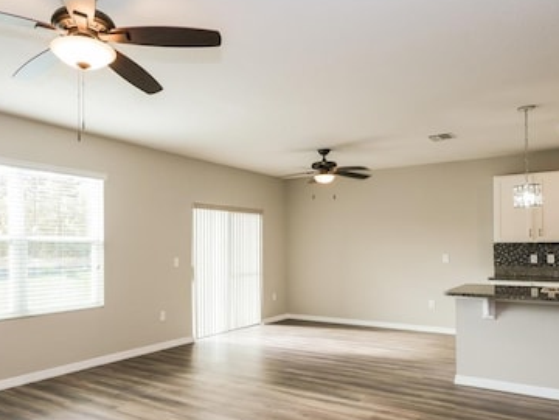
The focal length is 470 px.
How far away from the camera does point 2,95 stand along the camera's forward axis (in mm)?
3827

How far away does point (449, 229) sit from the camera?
7455mm

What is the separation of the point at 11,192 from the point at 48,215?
457mm

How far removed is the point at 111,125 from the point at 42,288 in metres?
1.85

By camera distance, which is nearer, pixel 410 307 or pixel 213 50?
pixel 213 50

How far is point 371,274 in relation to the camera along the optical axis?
8.03 metres

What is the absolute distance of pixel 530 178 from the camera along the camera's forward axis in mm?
6525

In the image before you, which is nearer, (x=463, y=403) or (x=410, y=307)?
(x=463, y=403)

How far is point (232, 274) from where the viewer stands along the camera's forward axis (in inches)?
295

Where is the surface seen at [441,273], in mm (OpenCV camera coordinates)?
(2450, 991, 7455)

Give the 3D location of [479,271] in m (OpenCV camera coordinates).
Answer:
(2.89, 0.93, 7.20)

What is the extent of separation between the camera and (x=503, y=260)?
6992 mm

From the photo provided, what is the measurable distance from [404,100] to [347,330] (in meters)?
4.27

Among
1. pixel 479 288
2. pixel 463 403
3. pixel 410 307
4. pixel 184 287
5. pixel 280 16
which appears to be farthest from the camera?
pixel 410 307

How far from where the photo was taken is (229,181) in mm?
7433

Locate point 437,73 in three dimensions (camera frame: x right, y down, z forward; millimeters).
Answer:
(1148, -995, 3730)

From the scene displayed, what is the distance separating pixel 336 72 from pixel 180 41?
1.66 meters

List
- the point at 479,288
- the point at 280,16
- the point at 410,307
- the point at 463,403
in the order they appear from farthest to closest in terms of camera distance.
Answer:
the point at 410,307
the point at 479,288
the point at 463,403
the point at 280,16

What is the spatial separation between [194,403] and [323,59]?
9.50 ft

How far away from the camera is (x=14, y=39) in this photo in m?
2.87

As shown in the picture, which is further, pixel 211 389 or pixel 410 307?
pixel 410 307

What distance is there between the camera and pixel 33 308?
448cm

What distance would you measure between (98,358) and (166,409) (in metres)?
1.82
